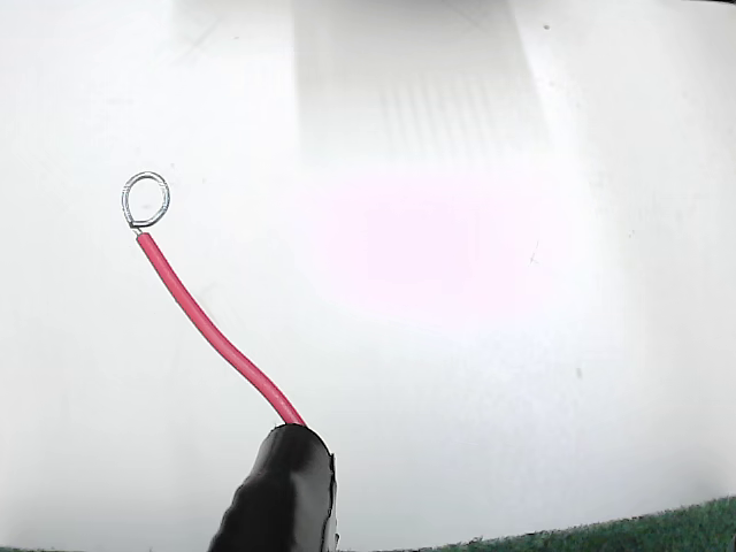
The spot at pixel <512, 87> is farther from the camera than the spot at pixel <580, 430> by 5.7 cm.
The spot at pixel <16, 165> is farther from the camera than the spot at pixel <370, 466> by 5.1 cm.
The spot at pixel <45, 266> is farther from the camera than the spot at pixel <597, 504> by 3.9 cm.
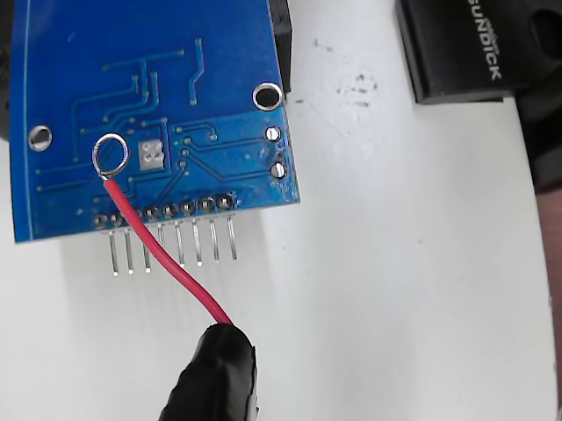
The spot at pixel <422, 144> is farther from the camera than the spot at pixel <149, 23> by 8.0 cm.
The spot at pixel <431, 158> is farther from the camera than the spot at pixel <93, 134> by 8.4 cm.
